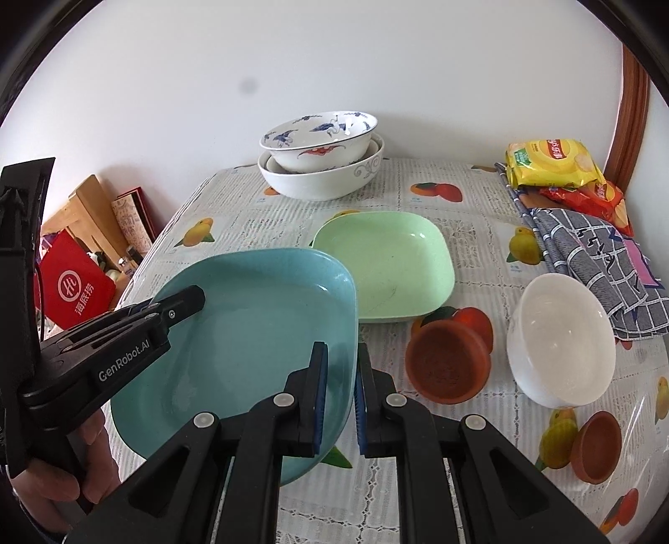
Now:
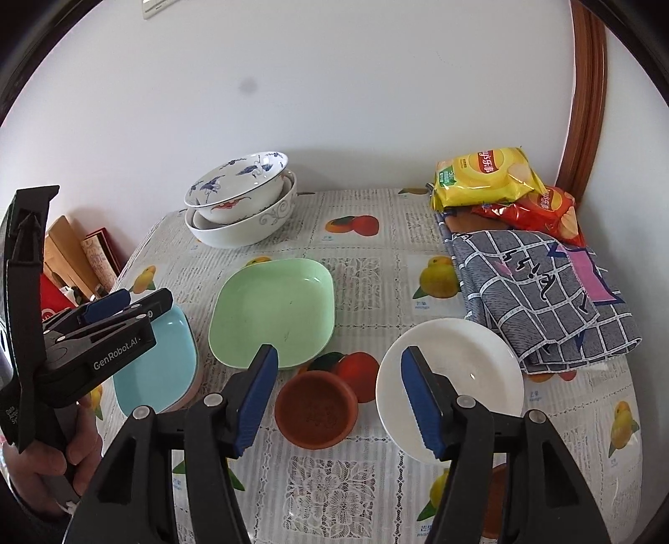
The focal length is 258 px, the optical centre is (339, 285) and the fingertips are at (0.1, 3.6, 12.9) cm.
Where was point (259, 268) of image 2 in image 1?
[355, 219]
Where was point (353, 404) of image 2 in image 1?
[487, 357]
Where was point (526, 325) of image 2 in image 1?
[609, 288]
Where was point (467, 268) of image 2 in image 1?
[553, 238]
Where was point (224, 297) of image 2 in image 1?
[318, 245]
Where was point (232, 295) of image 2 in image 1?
[326, 245]
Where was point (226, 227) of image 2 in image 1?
[316, 174]
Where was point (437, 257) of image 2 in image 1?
[521, 227]
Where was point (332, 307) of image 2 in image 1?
[447, 262]
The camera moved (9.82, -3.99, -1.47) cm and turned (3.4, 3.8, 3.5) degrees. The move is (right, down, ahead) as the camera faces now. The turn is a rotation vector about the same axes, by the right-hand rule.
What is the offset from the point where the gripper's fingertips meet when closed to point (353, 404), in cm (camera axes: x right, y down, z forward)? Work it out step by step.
Match in image 1: (487, 357)
Lens distortion: too large to triangulate
Depth ≈ 19.9 cm
Right of the camera ≈ 1.1 cm
Down from the camera ≈ 10.0 cm
From the fingertips = (right, down, depth) - fingertips = (1.1, 10.0, 19.9) - (0.1, 3.6, 12.9) = (1.0, 6.4, 7.0) cm
Between the fingers? no
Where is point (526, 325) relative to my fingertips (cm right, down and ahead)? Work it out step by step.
Match in image 1: (609, 288)
Lens distortion: too large to triangulate
Depth ≈ 18.6 cm
Right of the camera ≈ 16.8 cm
Down from the camera ≈ 3.6 cm
From the fingertips = (right, down, depth) - fingertips = (16.8, 3.6, 18.6) - (0.1, 3.6, 12.9) = (16.7, 0.0, 5.7) cm
Between the fingers? no
